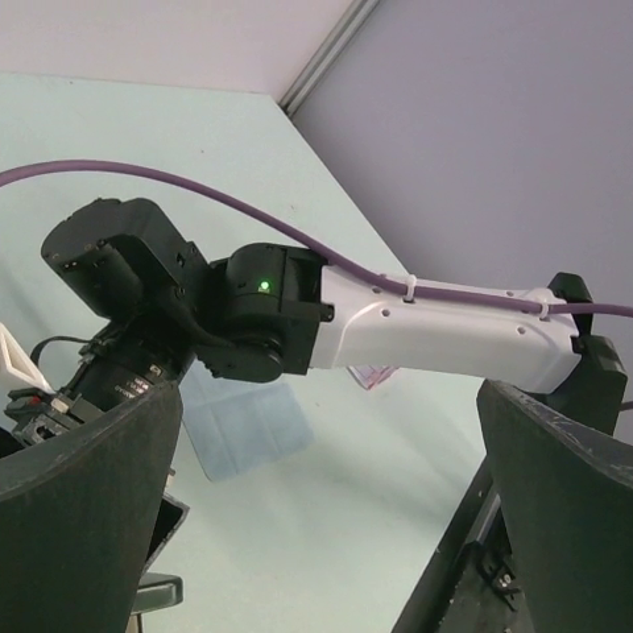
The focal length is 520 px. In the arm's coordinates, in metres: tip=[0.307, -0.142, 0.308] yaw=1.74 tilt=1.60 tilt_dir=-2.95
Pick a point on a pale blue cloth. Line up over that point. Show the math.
Pale blue cloth: at (241, 425)
Spot straight below the gripper: (50, 599)
Offset right in the image ≈ 0.121 m
Offset up in the image ≈ 0.171 m
Image right, in the arm's axes = (cos(yaw), sin(yaw)) = (cos(1.74), sin(1.74)) = (-0.168, 0.986)
Image up, in the arm's axes = (-sin(yaw), cos(yaw)) = (-0.986, -0.168)
Move = offset right * image right + offset up * image up = 0.121 * (-0.168, 0.986) + 0.171 * (-0.986, -0.168) = (-0.189, 0.091) m
New position = tip + move = (0.307, -0.142) + (-0.189, 0.091) = (0.118, -0.051) m
Distance to move = sqrt((-0.189)^2 + 0.091^2) = 0.210 m
Lined up before the move (within 0.02 m)? 0.210 >= 0.02, so no
